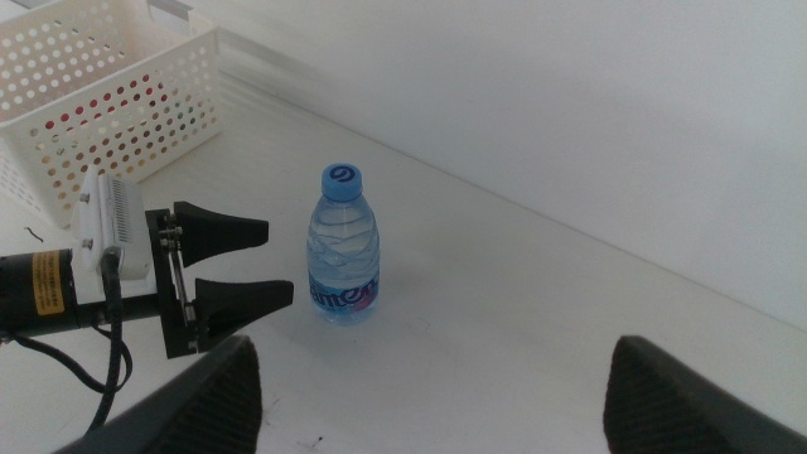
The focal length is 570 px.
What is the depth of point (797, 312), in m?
0.569
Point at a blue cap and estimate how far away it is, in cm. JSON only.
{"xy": [341, 174], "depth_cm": 44.6}
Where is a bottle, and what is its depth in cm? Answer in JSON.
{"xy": [343, 231], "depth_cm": 46.3}
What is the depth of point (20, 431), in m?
0.445
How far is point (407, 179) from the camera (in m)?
0.703
